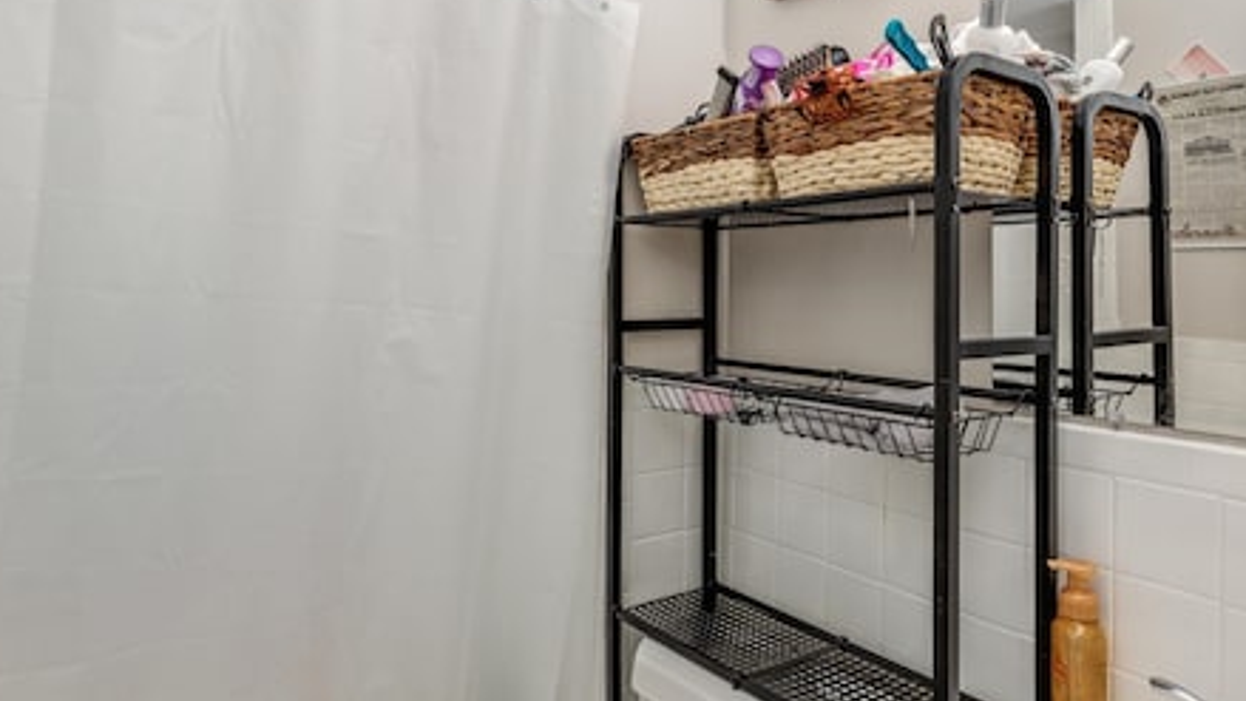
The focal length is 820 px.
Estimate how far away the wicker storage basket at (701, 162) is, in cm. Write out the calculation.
Edges: (636, 179), (766, 155)
Actual size ≈ 19.2 cm
Apparent size = √((766 - 636)² + (179 - 155)²) = 132 px
Distance from the camera = focal length · actual size / apparent size = 820 · 19.2 / 132 = 119.3 cm
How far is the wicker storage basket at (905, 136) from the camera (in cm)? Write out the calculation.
Edges: (764, 131), (1031, 127)
Actual size ≈ 30.4 cm
Apparent size = √((1031 - 764)² + (131 - 127)²) = 267 px
Distance from the camera = focal length · actual size / apparent size = 820 · 30.4 / 267 = 93.4 cm
